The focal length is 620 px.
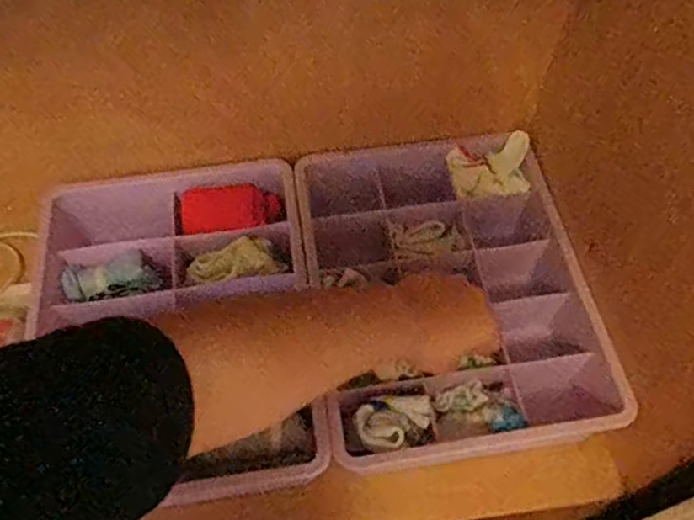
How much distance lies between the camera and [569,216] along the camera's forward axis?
0.641m

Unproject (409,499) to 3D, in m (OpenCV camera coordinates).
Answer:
(0.053, 0.203, 0.529)

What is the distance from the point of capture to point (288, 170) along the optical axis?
1.991 feet

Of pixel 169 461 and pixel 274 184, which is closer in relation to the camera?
pixel 169 461

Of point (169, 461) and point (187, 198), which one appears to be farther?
point (187, 198)

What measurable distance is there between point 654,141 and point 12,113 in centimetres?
60.3

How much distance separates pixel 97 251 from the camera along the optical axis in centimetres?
59.3

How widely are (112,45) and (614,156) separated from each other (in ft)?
1.613

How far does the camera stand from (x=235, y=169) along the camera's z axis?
0.618 metres

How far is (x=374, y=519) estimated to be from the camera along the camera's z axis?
0.533 m

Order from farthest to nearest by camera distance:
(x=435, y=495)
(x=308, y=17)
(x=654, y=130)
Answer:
(x=308, y=17)
(x=654, y=130)
(x=435, y=495)

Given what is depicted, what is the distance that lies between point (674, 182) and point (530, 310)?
177 mm

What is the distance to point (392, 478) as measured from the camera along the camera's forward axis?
53.3cm

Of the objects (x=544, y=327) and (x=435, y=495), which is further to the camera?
(x=544, y=327)

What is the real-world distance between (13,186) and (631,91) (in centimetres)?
62.2

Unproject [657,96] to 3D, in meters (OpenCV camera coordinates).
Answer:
(0.286, -0.151, 0.575)

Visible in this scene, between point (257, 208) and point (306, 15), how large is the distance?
8.19 inches

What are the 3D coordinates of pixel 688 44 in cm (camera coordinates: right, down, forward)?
(29.9, -18.9, 54.7)

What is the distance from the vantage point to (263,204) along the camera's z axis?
607 mm

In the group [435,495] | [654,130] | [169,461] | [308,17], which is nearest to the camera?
[169,461]

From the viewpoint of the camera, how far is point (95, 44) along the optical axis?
573 mm

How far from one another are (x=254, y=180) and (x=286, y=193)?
40mm

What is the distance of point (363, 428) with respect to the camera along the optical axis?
0.485 m
